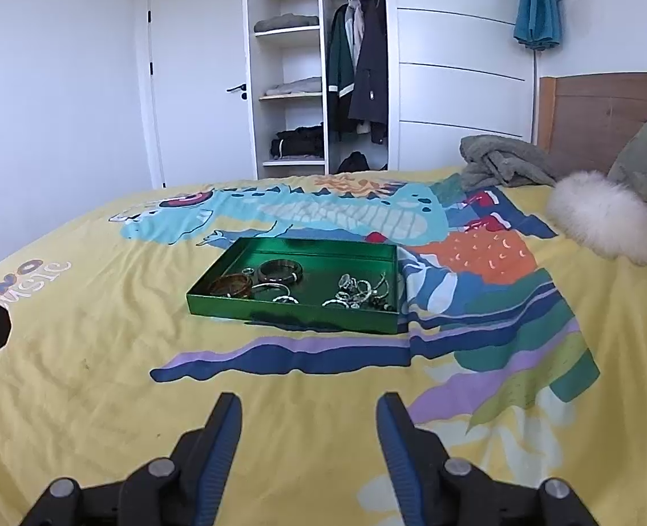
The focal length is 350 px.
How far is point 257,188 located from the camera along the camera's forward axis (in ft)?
3.918

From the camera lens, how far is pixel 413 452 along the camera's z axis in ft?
0.261

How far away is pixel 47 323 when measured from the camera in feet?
1.527

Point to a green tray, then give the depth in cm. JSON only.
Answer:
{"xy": [292, 318], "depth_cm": 46.5}

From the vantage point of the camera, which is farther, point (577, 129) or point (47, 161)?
point (47, 161)

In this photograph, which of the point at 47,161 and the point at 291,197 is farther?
the point at 47,161

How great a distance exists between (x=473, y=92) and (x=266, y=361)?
5.370 ft

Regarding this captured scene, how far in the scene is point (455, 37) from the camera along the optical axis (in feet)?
4.437

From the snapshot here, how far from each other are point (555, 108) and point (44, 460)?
173.9cm

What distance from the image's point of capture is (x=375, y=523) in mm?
213

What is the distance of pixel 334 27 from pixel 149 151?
69.13 inches

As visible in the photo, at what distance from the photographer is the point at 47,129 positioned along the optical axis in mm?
1504

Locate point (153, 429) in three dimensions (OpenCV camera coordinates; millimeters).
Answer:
(-179, 170, 304)

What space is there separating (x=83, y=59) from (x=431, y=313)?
256.8 centimetres

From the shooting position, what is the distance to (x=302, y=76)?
2.078 meters

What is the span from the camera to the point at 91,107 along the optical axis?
5.998 ft

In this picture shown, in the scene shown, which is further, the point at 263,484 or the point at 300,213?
the point at 300,213

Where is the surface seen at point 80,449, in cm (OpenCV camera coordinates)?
(-25.9, 18.9, 26.5)
